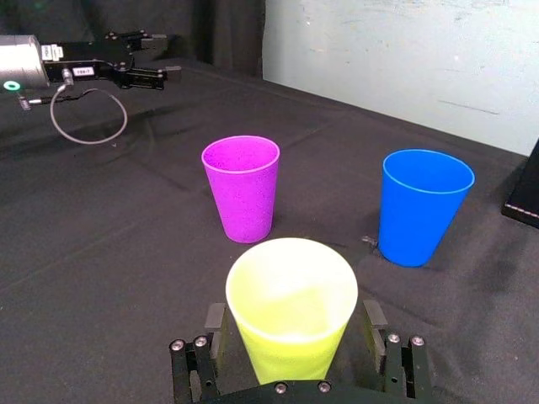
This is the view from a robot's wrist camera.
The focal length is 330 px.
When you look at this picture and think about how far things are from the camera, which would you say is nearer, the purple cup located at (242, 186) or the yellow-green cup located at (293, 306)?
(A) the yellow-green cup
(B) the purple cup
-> A
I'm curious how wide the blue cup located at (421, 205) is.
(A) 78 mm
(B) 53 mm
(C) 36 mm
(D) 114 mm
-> B
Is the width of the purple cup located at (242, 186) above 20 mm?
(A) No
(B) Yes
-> B
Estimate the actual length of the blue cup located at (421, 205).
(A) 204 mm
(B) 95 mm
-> B
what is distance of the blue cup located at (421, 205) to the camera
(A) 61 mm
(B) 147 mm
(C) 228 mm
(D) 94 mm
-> C
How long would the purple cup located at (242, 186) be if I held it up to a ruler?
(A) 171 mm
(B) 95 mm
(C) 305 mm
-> B
